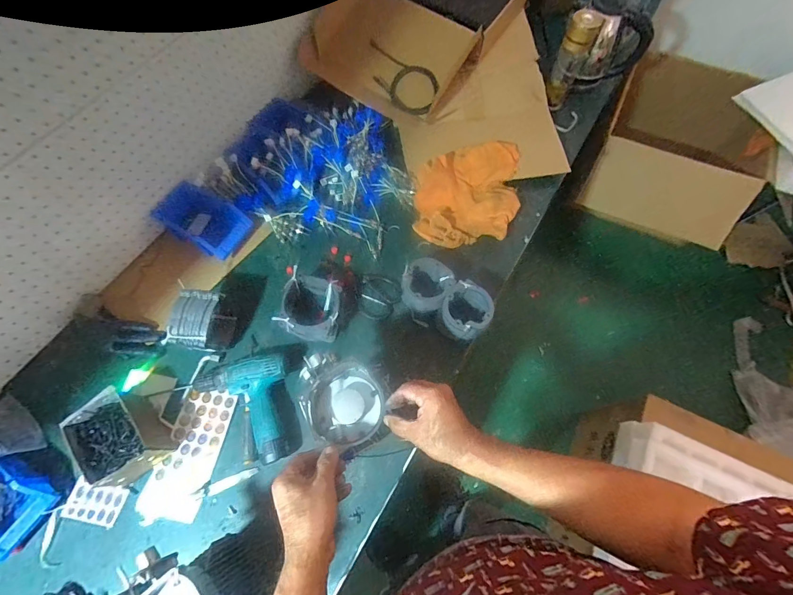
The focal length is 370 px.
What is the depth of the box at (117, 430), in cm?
66.9
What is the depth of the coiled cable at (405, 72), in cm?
95.5
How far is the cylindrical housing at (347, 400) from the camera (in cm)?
56.0
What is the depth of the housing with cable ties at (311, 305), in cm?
77.8
